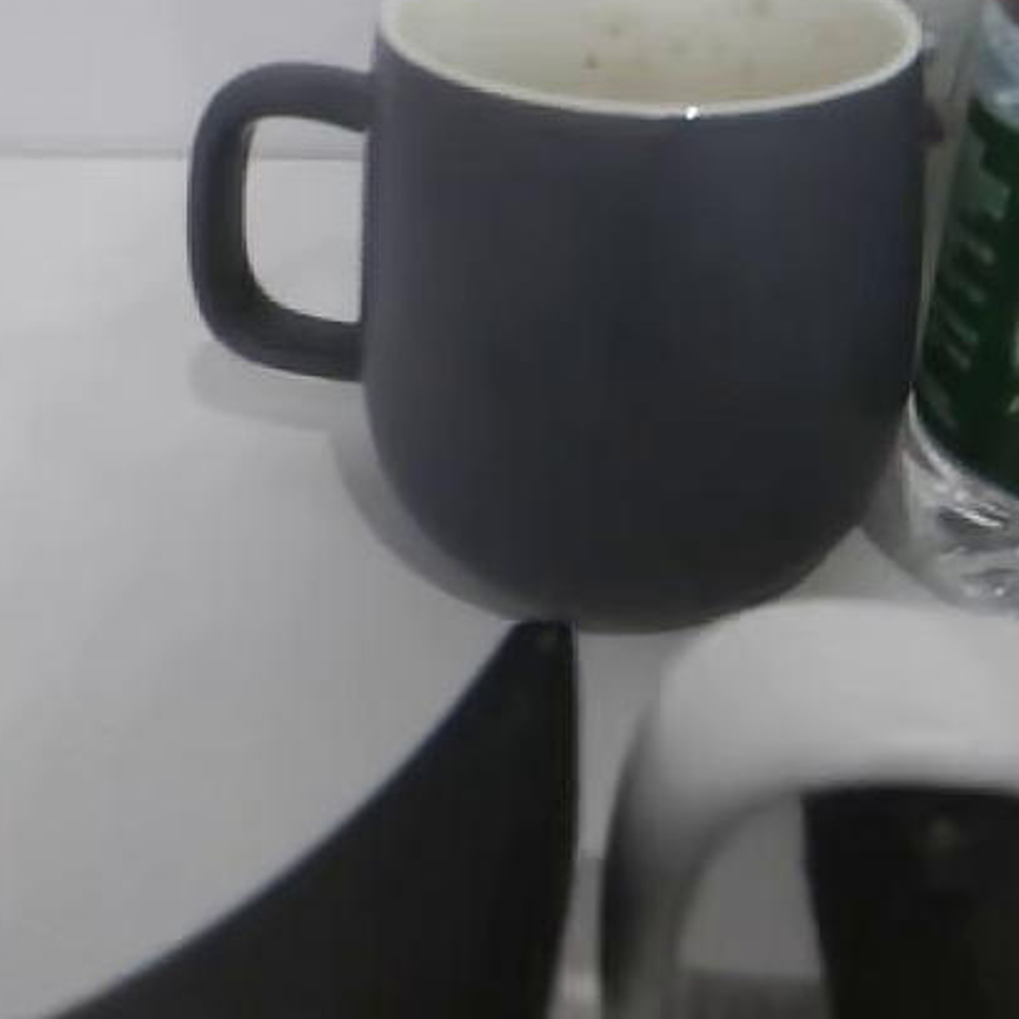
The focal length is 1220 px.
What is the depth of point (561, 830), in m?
0.107
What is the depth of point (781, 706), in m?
0.089
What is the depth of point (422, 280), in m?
0.165
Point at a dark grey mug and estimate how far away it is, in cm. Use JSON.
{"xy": [639, 300], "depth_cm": 15.4}
